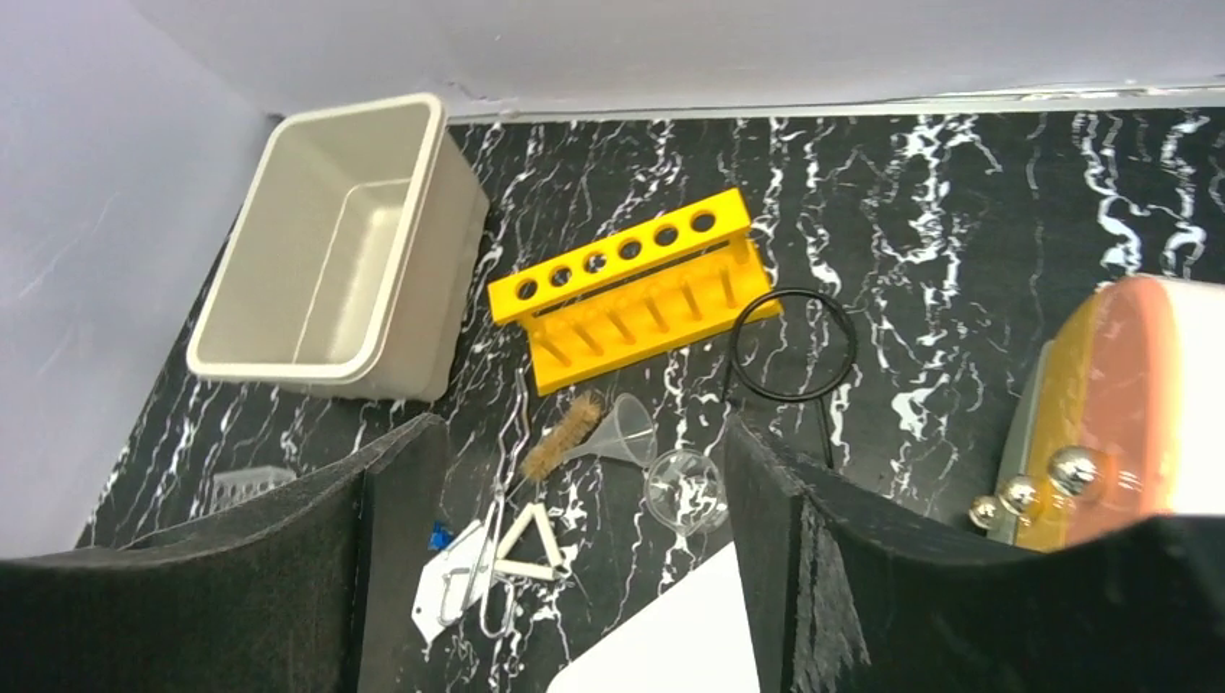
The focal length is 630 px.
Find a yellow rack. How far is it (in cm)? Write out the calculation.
Position in the image: (649, 289)
Endpoints: (528, 336), (754, 249)
Size in pixels = √((754 - 528)² + (336 - 249)²) = 242 px
Real size ≈ 21.7 cm
Depth = focal length × real size / size in pixels = 630 × 21.7 / 242 = 56.5 cm
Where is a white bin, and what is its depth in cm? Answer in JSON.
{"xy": [338, 295], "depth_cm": 71.4}
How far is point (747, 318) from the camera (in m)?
0.559
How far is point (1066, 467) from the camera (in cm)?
26.0
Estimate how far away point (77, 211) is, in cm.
73.7
